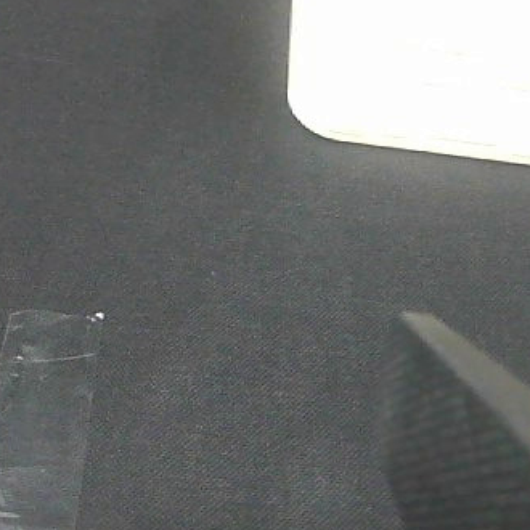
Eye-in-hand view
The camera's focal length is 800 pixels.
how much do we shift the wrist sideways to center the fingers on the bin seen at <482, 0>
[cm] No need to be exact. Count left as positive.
-15
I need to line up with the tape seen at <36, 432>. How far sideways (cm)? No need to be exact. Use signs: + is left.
5
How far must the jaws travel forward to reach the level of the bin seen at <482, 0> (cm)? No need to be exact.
26
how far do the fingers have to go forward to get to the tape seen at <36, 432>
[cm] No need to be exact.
19
